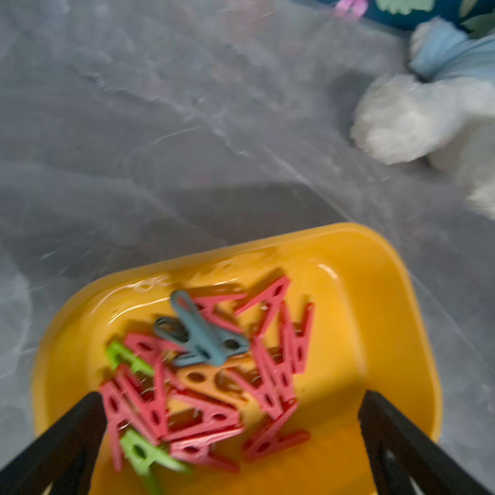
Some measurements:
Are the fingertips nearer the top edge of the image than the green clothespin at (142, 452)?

Yes.

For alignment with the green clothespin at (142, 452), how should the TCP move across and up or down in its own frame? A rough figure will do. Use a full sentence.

Move the gripper 3 in to the left and 5 in down.

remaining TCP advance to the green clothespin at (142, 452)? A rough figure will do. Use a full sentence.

The green clothespin at (142, 452) lies ahead of the gripper tips, along the gripper axis, by 2 in.

